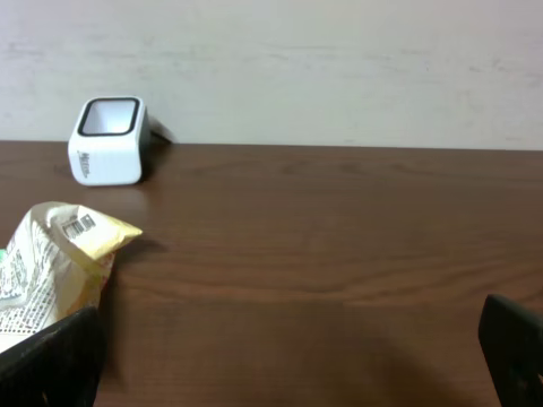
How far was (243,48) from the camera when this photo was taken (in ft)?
1.72

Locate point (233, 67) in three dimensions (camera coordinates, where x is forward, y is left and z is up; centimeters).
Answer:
(54.0, 5.5, 20.0)

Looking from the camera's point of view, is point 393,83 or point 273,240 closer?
point 273,240

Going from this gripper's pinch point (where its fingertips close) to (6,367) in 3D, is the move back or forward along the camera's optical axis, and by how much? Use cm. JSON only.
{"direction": "back", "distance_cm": 2.7}

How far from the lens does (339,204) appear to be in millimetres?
443

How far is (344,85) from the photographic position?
54.1cm

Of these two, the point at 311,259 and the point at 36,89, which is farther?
the point at 36,89

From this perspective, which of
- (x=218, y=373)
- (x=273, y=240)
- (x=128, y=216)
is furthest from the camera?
(x=128, y=216)

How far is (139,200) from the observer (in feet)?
1.50

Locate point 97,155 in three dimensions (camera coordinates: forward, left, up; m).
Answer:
(0.462, 0.215, 0.060)

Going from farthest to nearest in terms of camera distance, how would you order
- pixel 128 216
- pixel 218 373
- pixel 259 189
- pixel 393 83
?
pixel 393 83
pixel 259 189
pixel 128 216
pixel 218 373

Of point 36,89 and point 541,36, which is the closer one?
point 541,36

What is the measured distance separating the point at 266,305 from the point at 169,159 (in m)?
0.33

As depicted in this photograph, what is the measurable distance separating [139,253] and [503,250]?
0.37m

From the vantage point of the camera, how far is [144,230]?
0.41 m

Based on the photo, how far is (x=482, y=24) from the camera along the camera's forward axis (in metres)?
0.48

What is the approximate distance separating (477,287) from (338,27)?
14.87 inches

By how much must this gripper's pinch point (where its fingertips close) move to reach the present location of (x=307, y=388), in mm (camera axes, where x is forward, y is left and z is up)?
(153, -21, -91)

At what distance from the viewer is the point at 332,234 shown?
393 millimetres

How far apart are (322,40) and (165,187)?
297mm

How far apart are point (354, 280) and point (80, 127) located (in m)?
0.39

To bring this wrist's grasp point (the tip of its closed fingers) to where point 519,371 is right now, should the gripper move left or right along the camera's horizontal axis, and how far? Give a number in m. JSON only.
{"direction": "right", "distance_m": 0.052}

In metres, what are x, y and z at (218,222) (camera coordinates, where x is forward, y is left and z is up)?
(0.415, 0.059, -0.021)

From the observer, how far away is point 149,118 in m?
0.59

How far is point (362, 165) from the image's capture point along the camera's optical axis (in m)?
0.53

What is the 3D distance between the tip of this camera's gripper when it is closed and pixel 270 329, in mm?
205

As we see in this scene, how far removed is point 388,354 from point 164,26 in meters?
0.50
